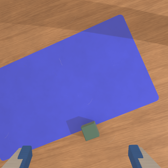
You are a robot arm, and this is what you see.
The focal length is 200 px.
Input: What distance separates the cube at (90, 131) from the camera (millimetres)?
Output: around 443 mm
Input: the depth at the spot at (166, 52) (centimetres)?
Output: around 46.5 cm
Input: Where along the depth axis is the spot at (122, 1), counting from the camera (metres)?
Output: around 0.478 m
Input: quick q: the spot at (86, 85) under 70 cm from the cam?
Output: yes
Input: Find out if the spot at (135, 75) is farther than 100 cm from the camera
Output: no
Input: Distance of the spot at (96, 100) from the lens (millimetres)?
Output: around 475 mm
